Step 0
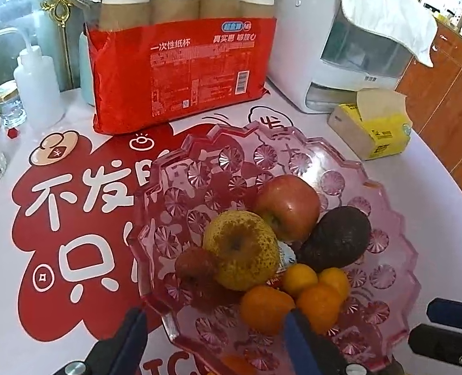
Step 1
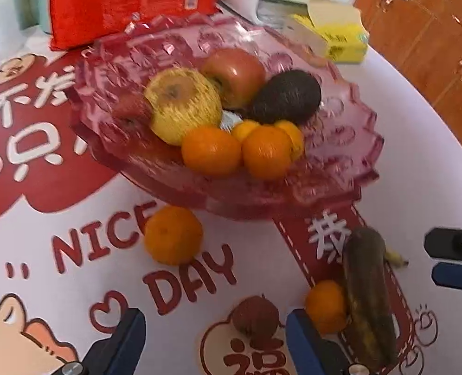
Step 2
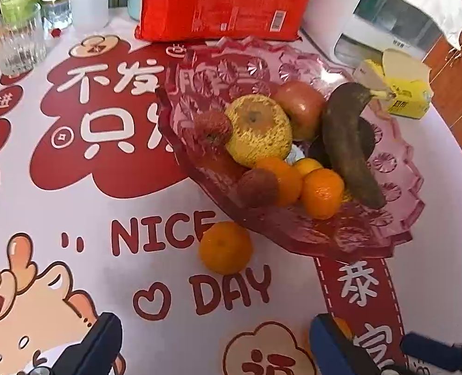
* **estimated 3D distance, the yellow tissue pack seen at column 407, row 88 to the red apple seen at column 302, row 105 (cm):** 29.3
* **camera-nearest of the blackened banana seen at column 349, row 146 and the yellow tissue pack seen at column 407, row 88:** blackened banana
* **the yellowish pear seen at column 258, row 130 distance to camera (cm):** 24.2
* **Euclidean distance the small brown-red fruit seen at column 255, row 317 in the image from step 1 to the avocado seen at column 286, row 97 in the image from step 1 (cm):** 18.9
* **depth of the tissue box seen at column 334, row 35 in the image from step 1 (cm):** 41.3
